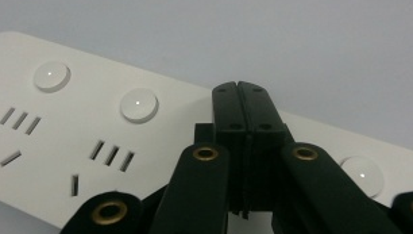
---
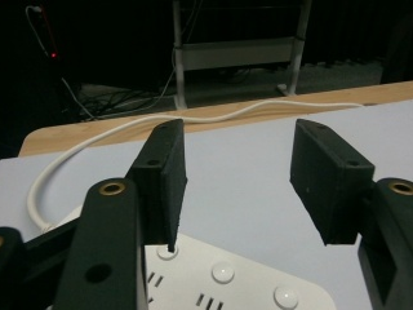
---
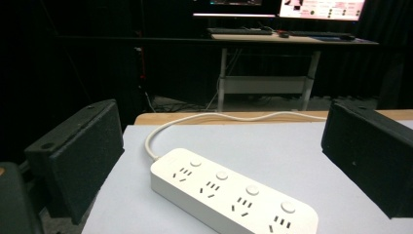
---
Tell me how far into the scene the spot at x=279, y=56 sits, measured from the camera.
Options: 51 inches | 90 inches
90 inches

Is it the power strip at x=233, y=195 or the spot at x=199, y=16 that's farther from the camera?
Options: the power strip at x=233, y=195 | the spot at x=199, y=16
the spot at x=199, y=16

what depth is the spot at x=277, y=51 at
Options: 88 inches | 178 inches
88 inches

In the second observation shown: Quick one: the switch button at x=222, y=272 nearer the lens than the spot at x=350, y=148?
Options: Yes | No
No

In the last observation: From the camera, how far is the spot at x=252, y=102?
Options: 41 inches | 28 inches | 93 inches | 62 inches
93 inches

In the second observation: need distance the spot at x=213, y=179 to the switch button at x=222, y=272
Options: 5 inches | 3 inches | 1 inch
5 inches

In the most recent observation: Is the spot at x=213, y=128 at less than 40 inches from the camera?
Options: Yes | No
Yes

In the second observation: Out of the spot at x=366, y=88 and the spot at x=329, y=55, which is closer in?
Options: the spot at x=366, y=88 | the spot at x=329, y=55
the spot at x=366, y=88

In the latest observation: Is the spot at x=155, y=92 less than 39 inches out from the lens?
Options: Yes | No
No

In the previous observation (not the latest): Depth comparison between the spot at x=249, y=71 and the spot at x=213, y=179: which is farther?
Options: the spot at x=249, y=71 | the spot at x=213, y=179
the spot at x=249, y=71

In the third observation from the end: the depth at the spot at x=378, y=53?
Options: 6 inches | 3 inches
6 inches

